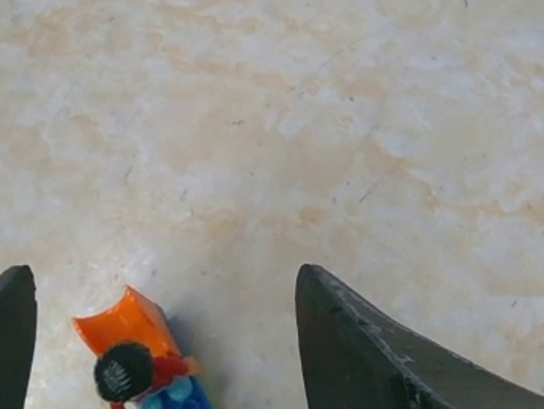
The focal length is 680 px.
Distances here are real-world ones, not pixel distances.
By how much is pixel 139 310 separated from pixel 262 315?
70mm

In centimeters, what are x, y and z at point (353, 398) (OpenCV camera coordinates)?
(1.2, 2.9, 10.6)

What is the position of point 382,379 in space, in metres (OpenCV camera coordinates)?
(0.014, 0.023, 0.092)

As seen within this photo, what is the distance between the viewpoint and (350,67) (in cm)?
39.4

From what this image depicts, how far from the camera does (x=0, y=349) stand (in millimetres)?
112

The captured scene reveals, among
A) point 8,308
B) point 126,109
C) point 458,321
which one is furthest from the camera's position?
point 126,109

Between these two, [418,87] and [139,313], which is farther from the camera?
[418,87]

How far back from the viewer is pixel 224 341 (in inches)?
13.86

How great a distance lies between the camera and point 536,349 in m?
0.327

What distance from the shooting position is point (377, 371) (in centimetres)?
9.4

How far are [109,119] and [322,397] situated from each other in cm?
31.9

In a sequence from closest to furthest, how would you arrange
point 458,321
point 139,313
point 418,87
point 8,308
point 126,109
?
point 8,308 < point 139,313 < point 458,321 < point 418,87 < point 126,109

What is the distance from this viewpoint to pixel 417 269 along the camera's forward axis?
1.144 ft

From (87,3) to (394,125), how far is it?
0.733ft

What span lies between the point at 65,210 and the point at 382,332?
320 millimetres

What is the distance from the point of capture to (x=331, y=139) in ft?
1.248

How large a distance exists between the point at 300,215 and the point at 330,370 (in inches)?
9.81

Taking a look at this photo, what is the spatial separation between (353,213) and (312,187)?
0.087ft

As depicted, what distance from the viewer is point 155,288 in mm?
369

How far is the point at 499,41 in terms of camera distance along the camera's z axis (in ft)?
1.256

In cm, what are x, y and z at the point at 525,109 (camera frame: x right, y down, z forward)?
(12.8, -4.9, 36.7)

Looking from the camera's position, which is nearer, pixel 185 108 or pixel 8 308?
pixel 8 308

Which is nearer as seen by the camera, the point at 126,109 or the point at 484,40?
the point at 484,40
